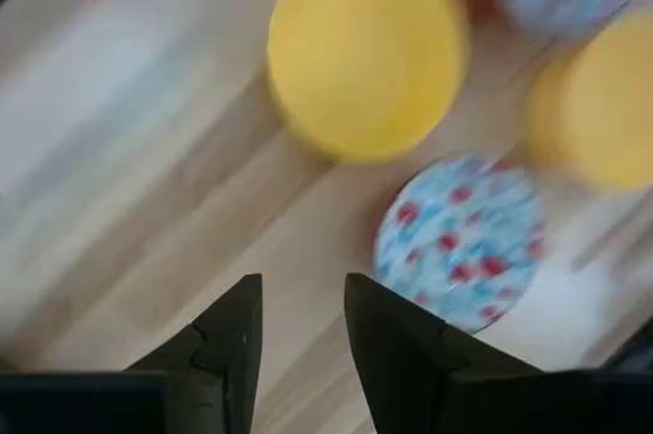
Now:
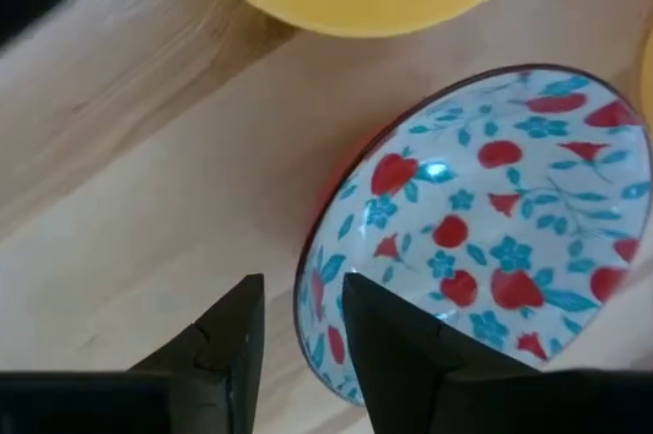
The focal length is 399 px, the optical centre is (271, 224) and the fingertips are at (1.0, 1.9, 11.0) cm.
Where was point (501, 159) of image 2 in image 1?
[463, 197]
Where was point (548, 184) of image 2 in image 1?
[490, 205]
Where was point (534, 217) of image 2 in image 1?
[490, 223]
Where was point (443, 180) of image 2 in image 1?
[437, 212]
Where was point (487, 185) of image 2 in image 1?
[462, 214]
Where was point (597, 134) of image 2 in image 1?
[499, 175]
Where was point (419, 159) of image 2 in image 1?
[420, 208]
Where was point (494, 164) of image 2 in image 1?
[460, 200]
